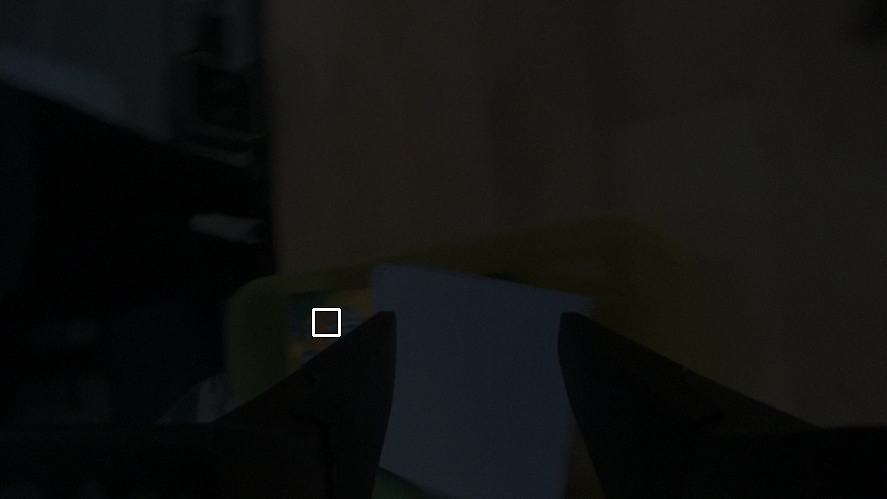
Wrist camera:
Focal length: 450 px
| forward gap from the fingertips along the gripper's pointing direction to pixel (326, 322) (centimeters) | 9 |
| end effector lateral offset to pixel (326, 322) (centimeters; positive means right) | -6 |
